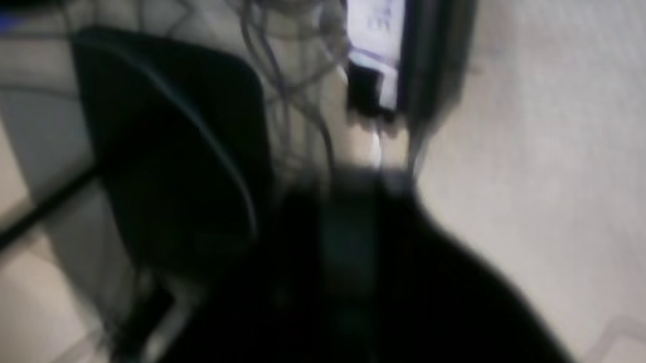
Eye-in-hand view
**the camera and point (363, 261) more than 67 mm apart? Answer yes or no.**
yes

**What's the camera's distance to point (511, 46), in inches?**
Roughly 10.5 in.

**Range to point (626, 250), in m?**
That's 0.285 m.

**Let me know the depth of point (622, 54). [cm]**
Point (622, 54) sits about 25.0 cm away.

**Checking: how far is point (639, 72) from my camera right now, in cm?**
25.1 cm.

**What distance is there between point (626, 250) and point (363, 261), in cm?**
The distance is about 23.1 cm.

